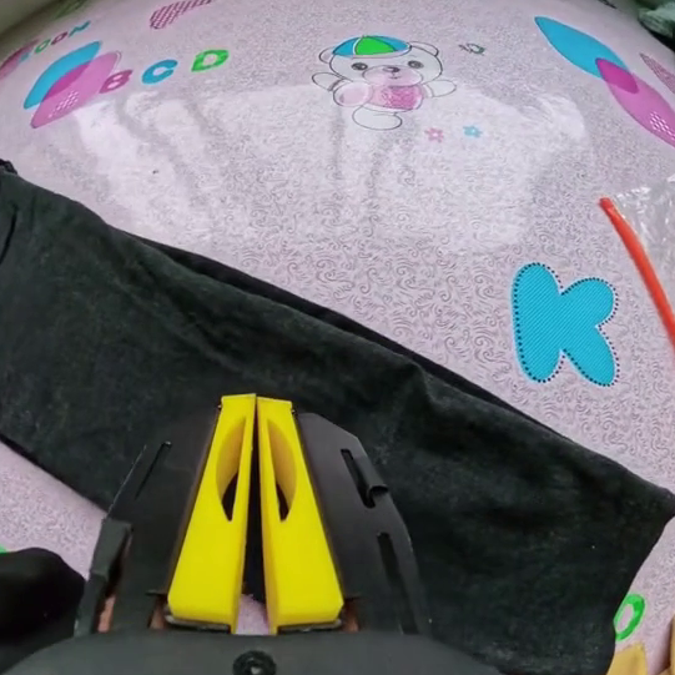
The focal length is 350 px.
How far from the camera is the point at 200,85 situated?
13.32 inches

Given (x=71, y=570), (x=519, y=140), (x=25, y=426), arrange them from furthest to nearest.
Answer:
(x=519, y=140), (x=25, y=426), (x=71, y=570)

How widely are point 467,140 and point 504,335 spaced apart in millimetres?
183

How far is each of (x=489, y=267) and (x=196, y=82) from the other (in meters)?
0.375

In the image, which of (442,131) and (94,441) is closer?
(94,441)

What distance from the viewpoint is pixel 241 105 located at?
322 mm

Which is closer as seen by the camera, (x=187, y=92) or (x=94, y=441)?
(x=94, y=441)

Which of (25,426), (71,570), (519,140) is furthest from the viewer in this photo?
(519,140)

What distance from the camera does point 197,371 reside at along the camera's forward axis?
0.795ft

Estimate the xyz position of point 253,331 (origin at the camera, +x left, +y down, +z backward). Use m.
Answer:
(0.059, -0.005, -0.246)

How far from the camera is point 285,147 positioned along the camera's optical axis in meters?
0.301

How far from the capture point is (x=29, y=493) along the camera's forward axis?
22.2 cm

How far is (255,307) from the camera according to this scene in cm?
24.6

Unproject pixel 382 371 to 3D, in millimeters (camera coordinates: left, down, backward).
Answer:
(-31, 22, -236)

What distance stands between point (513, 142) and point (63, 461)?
0.504 metres

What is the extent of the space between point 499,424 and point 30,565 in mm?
359

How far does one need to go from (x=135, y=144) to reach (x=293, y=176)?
0.652ft

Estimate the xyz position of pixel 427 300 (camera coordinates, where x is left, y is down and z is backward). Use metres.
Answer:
(-0.066, -0.028, -0.258)

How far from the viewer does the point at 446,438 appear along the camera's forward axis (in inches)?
8.87

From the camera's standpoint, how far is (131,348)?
24.8cm

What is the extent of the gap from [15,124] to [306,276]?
61.2 centimetres

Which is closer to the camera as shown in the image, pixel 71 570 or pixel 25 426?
pixel 71 570

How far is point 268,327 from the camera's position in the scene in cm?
24.4
